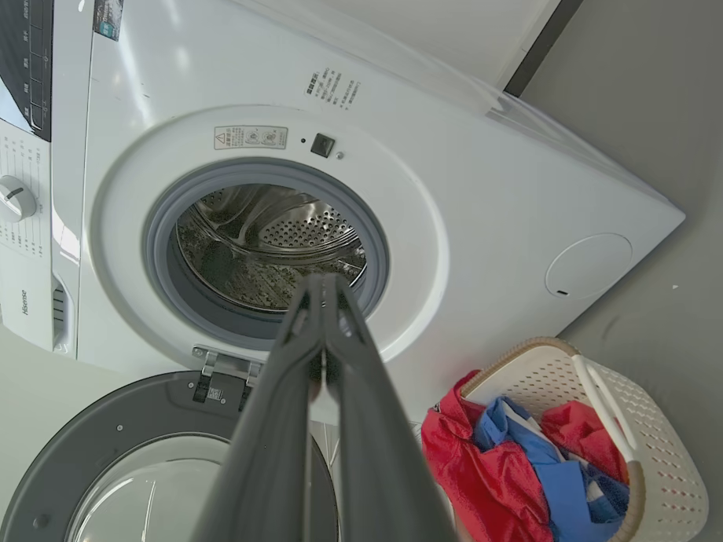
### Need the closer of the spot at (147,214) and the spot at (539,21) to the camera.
The spot at (147,214)

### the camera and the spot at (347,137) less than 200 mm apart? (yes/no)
No

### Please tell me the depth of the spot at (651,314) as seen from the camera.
558 mm

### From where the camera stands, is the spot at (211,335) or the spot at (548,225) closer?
The spot at (548,225)

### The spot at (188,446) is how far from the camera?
562 mm

